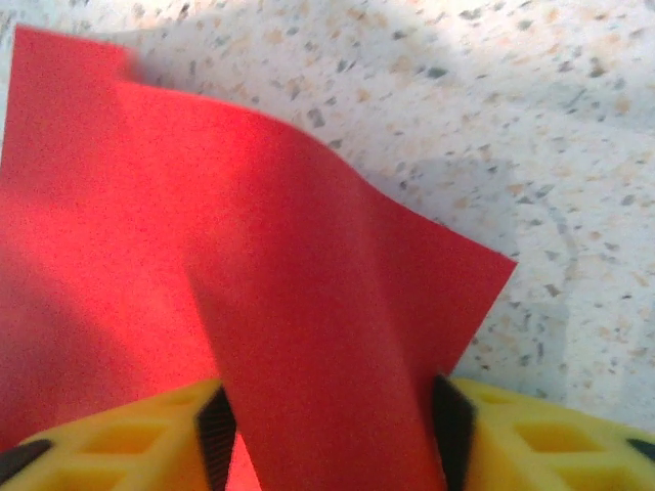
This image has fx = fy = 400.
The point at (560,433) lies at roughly 6.8 cm from the camera.
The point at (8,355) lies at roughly 12.5 cm from the camera.
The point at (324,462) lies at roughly 8.4 cm from the camera.
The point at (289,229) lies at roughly 8.2 cm from the camera.
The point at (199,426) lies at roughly 7.0 cm from the camera.
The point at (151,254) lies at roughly 10.7 cm from the camera.
